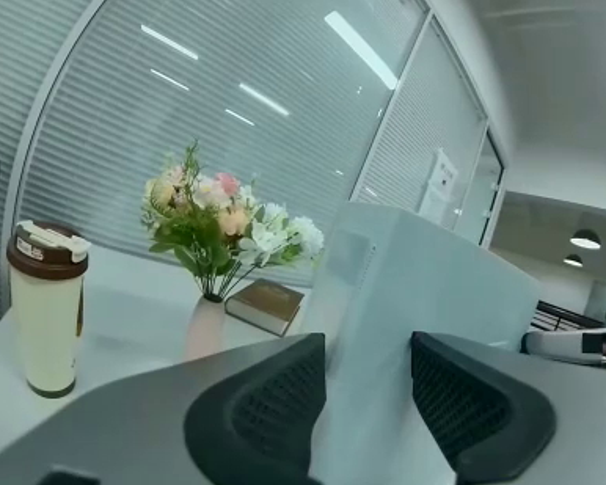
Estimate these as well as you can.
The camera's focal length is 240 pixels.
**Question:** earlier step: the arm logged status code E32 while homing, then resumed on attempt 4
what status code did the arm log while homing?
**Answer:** it logged status code E32.

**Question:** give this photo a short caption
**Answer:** gripper by a white box and flowers

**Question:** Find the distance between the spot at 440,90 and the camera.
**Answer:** around 1128 millimeters

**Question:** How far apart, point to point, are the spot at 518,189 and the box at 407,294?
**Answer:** around 3127 millimeters

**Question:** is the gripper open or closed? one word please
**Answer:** open

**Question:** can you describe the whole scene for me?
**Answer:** a gripper with dark ridged pads reaches toward a large white box-like object on a white table. nearby are a pink vase of flowers, a brown book-like item and a cream tumbler with a brown lid. behind them are glass panels with closed blinds, and ceiling lights show in the reflections.

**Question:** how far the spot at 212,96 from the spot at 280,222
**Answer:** around 576 millimeters

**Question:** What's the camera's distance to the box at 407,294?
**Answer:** around 106 millimeters

